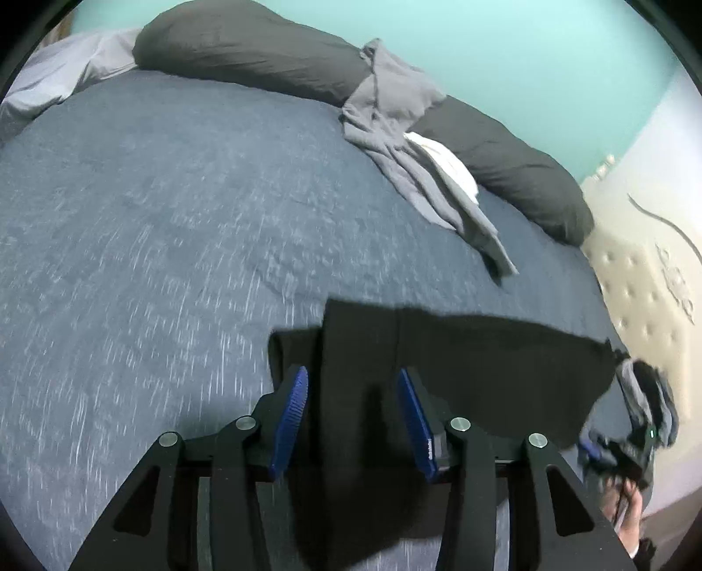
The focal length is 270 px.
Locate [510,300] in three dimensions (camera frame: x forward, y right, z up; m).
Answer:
(0.410, 0.272, -0.002)

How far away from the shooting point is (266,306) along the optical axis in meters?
0.202

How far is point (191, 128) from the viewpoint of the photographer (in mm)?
299

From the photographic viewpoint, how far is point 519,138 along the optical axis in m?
0.812

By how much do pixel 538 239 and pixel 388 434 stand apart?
90.6cm

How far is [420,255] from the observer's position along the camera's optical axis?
340 millimetres

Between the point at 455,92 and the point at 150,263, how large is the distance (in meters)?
1.028

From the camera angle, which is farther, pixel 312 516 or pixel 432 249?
pixel 432 249

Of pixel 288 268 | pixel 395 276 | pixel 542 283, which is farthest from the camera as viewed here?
pixel 542 283

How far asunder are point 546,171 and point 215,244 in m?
1.084

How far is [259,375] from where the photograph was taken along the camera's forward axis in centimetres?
16.9

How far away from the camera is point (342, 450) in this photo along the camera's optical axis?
134 millimetres

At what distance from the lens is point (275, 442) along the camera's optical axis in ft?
0.220

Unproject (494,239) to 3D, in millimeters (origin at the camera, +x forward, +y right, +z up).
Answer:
(397, 236, 99)

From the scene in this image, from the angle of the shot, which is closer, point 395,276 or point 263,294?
point 263,294

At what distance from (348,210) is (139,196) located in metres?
0.247

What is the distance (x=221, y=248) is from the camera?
212mm

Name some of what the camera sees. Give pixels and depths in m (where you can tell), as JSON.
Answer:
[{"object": "white cloth", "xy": [448, 167], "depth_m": 0.514}, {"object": "black garment", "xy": [461, 365], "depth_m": 0.228}, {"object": "cream tufted headboard", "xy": [650, 286]}, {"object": "blue patterned bedspread", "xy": [154, 220], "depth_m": 0.194}, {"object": "crumpled grey garment", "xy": [395, 132], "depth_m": 0.537}]
